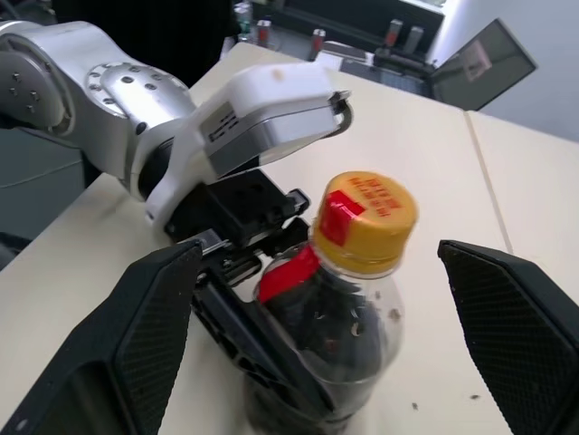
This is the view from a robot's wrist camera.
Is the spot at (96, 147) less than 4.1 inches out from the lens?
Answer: No
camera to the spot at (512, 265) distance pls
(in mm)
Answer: Around 75 millimetres
